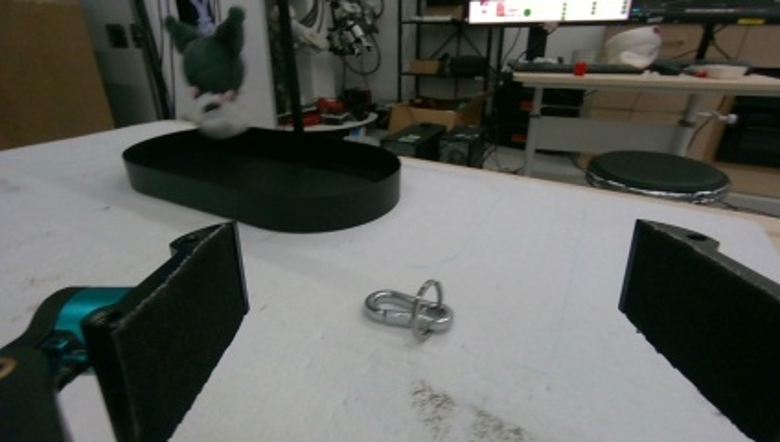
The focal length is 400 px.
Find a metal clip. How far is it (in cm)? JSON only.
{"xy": [424, 315], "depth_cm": 20.6}
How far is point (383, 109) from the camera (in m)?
3.26
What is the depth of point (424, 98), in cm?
303.7
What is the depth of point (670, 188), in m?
0.90
